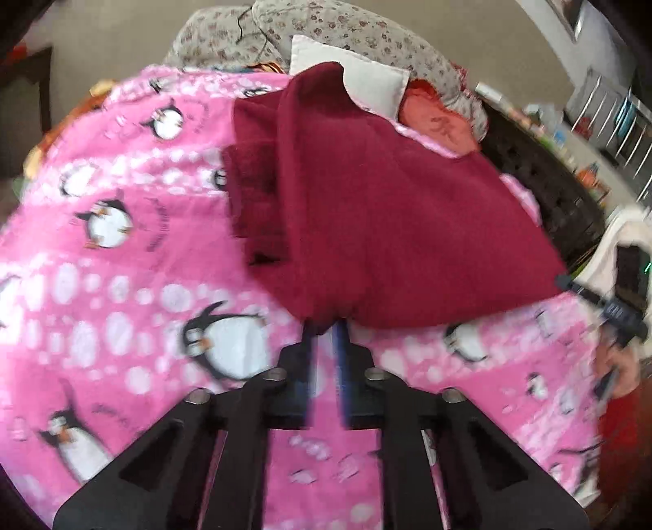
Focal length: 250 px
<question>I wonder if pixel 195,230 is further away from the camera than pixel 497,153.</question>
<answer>No.</answer>
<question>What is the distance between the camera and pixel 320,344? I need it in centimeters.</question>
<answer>15.2</answer>
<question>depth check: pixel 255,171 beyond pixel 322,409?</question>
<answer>Yes.</answer>
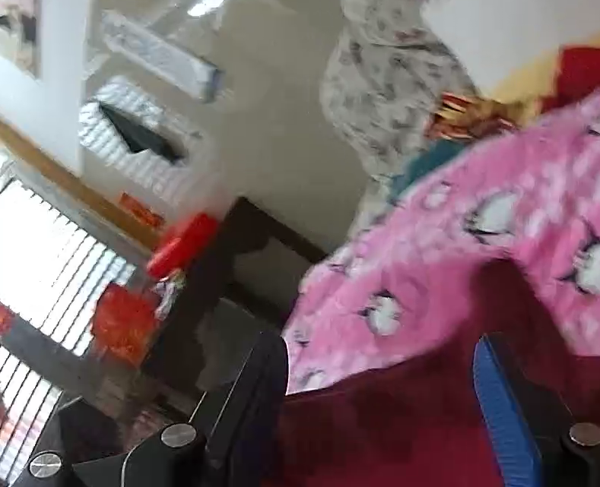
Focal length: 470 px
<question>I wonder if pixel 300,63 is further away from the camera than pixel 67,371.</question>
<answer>No.</answer>
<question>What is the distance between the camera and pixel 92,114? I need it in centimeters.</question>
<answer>201.0</answer>
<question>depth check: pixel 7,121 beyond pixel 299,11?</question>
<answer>Yes.</answer>
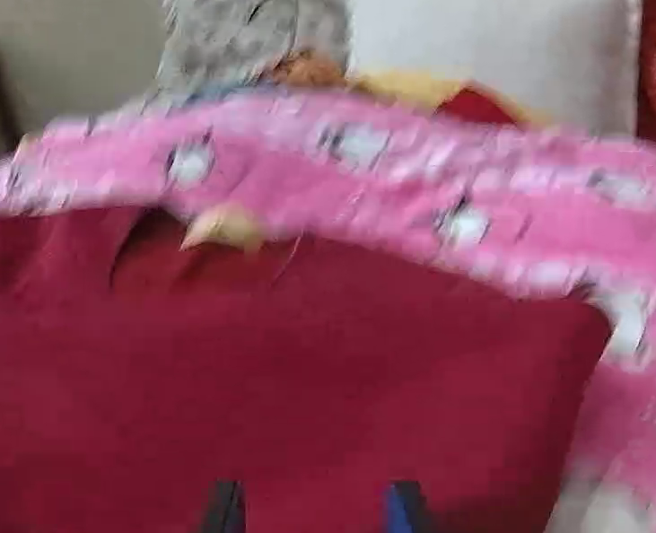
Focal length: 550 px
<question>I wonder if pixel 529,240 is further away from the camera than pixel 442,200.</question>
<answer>No.</answer>
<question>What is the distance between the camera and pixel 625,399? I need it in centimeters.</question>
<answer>19.6</answer>
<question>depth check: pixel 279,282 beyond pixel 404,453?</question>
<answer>Yes.</answer>
